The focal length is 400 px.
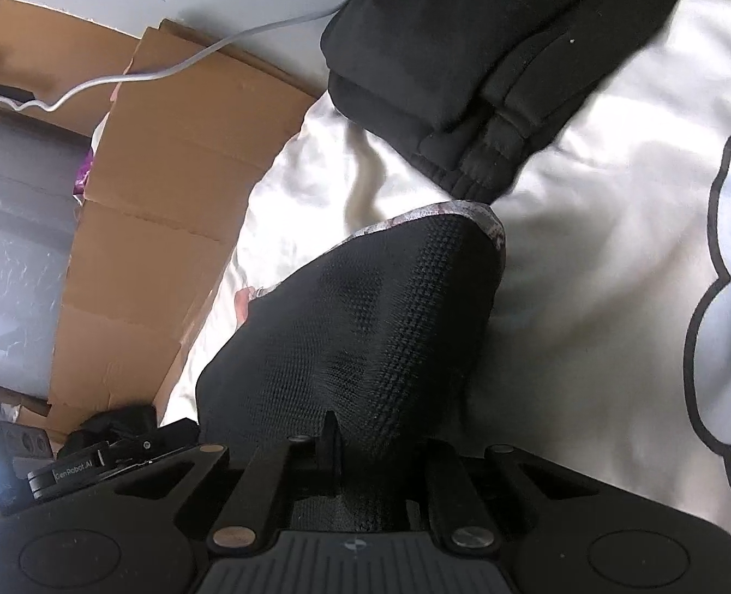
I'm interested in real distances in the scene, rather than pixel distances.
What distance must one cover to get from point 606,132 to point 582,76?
0.095ft

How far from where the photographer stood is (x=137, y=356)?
2.080 feet

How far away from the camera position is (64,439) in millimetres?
694

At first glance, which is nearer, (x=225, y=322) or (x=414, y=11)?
(x=414, y=11)

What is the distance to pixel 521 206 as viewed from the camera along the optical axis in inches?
7.02

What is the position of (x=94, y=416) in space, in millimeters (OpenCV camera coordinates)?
(-582, 247, 703)

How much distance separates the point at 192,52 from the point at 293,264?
0.839 feet

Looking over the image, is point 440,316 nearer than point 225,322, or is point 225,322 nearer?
point 440,316

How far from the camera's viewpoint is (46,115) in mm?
552

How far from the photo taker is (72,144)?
62.7cm

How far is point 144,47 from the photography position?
311 millimetres

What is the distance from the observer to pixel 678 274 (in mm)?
110

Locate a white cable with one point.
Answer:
(169,71)

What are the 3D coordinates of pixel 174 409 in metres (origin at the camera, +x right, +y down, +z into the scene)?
(-0.252, 0.145, 0.480)

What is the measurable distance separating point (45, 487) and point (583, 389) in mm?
317

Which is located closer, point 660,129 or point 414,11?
point 660,129

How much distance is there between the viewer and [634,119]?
0.439ft

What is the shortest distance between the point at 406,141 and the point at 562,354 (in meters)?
0.151
